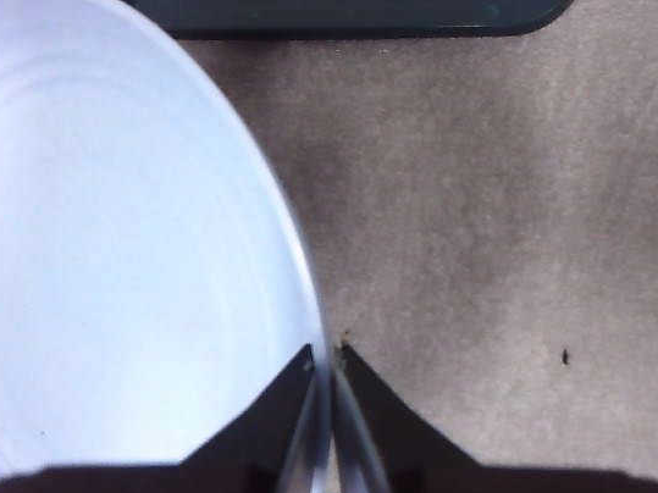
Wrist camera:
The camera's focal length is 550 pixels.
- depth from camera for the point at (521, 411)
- Around 0.212 m.
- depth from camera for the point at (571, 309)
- Around 0.209 m.
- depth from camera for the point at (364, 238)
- Around 0.241 m.
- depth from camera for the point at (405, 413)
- Around 0.095 m.
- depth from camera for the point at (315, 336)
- Around 0.123 m.
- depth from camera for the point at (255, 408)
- Around 0.096 m.
